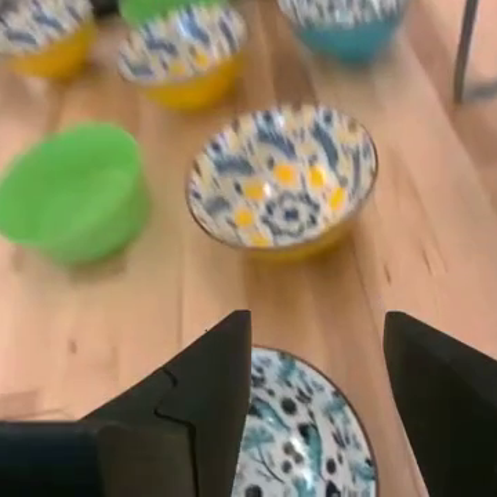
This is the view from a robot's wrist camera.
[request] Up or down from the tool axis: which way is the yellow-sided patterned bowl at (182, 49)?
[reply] up
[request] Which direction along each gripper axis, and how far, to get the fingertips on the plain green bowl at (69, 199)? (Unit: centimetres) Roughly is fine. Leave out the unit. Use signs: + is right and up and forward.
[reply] [-19, -4, 28]
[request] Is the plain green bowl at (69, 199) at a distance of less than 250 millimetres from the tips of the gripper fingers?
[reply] Nope
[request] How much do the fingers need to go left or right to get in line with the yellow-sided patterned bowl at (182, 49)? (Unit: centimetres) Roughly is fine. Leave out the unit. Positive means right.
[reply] -10
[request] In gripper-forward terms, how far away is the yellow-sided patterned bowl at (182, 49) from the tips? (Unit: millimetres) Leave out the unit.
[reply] 385
